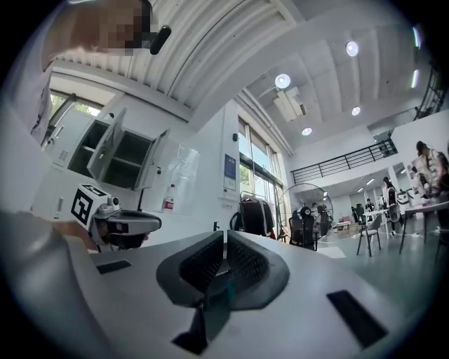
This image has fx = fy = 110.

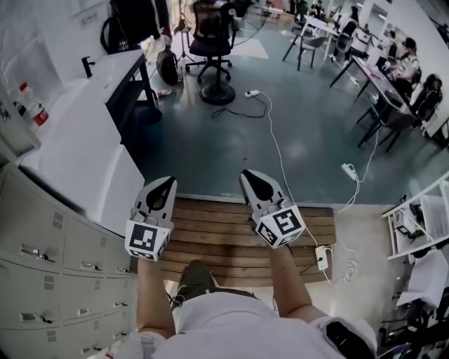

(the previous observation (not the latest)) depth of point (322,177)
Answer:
4.06 metres
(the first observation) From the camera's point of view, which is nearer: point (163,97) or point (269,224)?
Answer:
point (163,97)
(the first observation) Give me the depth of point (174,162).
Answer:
0.92 metres
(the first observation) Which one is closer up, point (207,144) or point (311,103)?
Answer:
point (207,144)
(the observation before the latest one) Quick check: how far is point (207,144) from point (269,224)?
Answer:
1.85 metres
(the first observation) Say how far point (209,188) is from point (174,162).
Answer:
0.74 metres
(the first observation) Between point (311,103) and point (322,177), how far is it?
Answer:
3.44 metres
